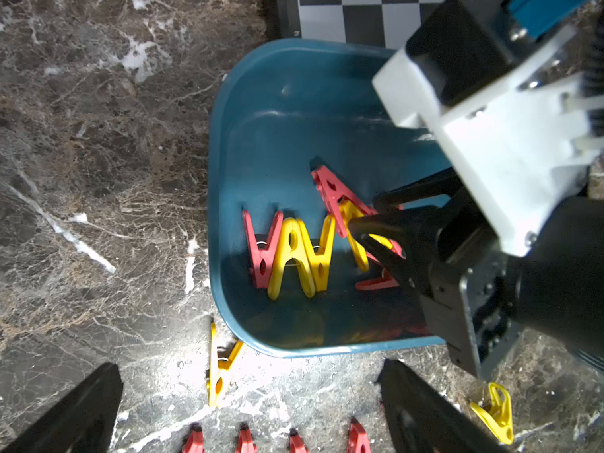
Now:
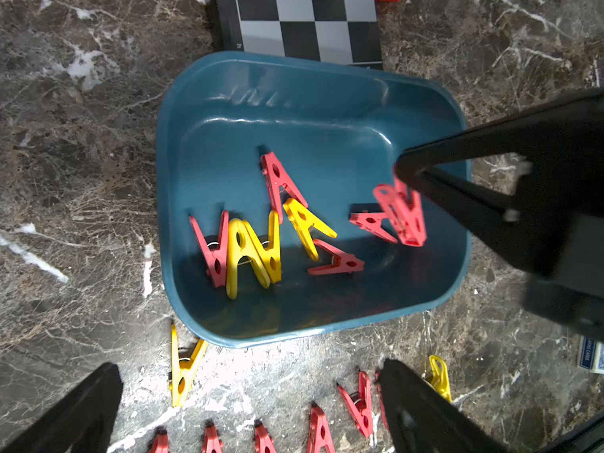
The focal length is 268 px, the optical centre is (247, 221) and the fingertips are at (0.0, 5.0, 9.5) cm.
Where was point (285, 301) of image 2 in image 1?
[330, 312]
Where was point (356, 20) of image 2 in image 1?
[429, 1]
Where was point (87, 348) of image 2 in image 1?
[130, 338]
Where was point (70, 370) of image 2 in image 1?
[114, 357]
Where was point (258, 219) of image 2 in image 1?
[312, 222]
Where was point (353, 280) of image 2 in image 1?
[406, 295]
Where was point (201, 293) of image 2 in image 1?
[243, 292]
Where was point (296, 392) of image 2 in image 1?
[336, 405]
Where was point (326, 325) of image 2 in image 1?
[373, 342]
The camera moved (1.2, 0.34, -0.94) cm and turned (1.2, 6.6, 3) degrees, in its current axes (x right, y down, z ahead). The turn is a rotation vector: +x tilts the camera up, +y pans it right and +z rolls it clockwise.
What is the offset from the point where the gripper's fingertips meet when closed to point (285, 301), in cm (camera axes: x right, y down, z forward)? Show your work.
Match in image 1: (330, 312)
Lens distortion: small
Without the rotation = (330, 312) rotated by (-1.2, -6.6, -3) degrees = (302, 312)
Disparity in x = 302 − 285 = 17 px
Pixels from centre = 302 − 247 = 55 px
Depth = (focal length × move right − pixels from centre × move ahead) ÷ disparity = (268 × 1.2 − 55 × (-0.94)) ÷ 17 = (321.6 − (-51.7)) ÷ 17 = 373.3 ÷ 17 = 22.0 cm
Right of the camera ≈ 3.1 cm
Down from the camera ≈ 6.2 cm
Offset = (right, down, depth) − fingertips = (3.1, 6.2, 22.0) − (0.0, 5.0, 9.5) = (3.1, 1.2, 12.5) cm
Between the fingers? no
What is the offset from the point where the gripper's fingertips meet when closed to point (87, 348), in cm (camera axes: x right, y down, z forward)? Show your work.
Match in image 1: (130, 338)
Lens distortion: small
Without the rotation = (130, 338) rotated by (-1.2, -6.6, -3) degrees = (97, 359)
Disparity in y = 359 − 348 = 11 px
Pixels from centre = 359 − 221 = 138 px
Depth = (focal length × move down − pixels from centre × move ahead) ÷ disparity = (268 × 0.34 − 138 × (-0.94)) ÷ 11 = (91.12 − (-129.72)) ÷ 11 = 220.84 ÷ 11 = 20.1 cm
Right of the camera ≈ -12.0 cm
Down from the camera ≈ 9.0 cm
Offset = (right, down, depth) − fingertips = (-12.0, 9.0, 20.1) − (0.0, 5.0, 9.5) = (-12.0, 4.0, 10.6) cm
Between the fingers? no
